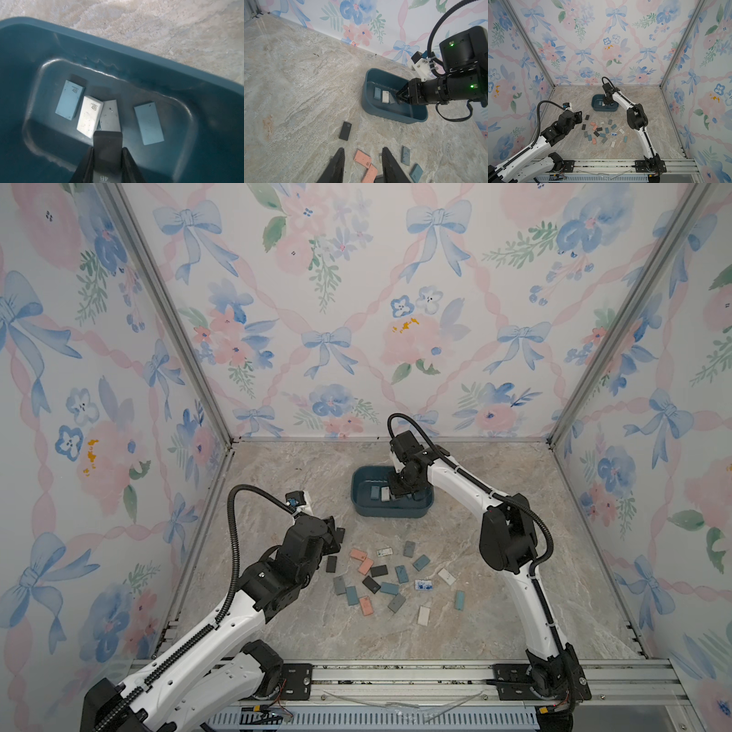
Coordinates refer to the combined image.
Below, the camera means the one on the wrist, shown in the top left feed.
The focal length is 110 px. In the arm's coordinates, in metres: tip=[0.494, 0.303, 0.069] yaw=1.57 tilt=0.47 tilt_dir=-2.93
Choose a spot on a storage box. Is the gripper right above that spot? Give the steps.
Storage box: pixel (4, 71)
Going straight down, the gripper lands at: (109, 153)
Gap right in the picture ~ -0.113 m
Gap up in the picture ~ 0.070 m
Picture right, in the arm's axes = (cos(yaw), sin(yaw)) = (cos(1.57), sin(1.57)) = (0.001, 1.000)
Picture up, in the arm's axes = (-sin(yaw), cos(yaw)) = (-1.000, 0.001)
Move = gap right * picture right + gap up * picture up = -0.113 * (0.001, 1.000) + 0.070 * (-1.000, 0.001) = (-0.070, -0.113) m
Goal = tip + move = (0.494, 0.303) + (-0.070, -0.113) = (0.424, 0.190) m
Distance to move = sqrt((-0.070)**2 + (-0.113)**2) = 0.133 m
Lined up (within 0.02 m)? 0.133 >= 0.02, so no
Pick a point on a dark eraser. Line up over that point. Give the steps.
Dark eraser: pixel (107, 139)
Going straight down, the gripper lands at: (109, 153)
Gap right in the picture ~ -0.001 m
Gap up in the picture ~ 0.015 m
Picture right, in the arm's axes = (cos(yaw), sin(yaw)) = (cos(1.57), sin(1.57)) = (0.001, 1.000)
Picture up, in the arm's axes = (-sin(yaw), cos(yaw)) = (-1.000, 0.001)
Move = gap right * picture right + gap up * picture up = -0.001 * (0.001, 1.000) + 0.015 * (-1.000, 0.001) = (-0.015, -0.001) m
Goal = tip + move = (0.494, 0.303) + (-0.015, -0.001) = (0.479, 0.302) m
Distance to move = sqrt((-0.015)**2 + (-0.001)**2) = 0.015 m
Lined up before moving (within 0.02 m)? 0.015 < 0.02, so yes
